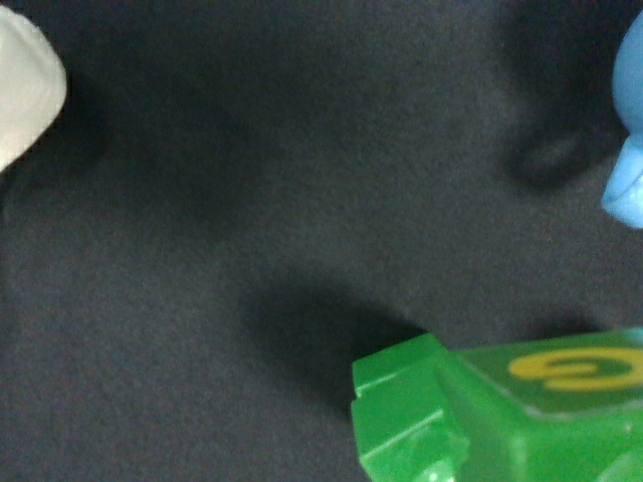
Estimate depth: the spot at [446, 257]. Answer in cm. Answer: The camera is 21.8 cm from the spot at [446, 257].
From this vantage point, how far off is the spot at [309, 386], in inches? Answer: 8.7 in.
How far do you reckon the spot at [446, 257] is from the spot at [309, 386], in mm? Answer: About 68 mm apart.
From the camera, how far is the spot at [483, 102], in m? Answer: It's about 0.218 m away.
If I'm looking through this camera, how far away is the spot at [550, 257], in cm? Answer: 21.7 cm from the camera.
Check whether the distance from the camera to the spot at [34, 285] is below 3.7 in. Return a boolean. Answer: false
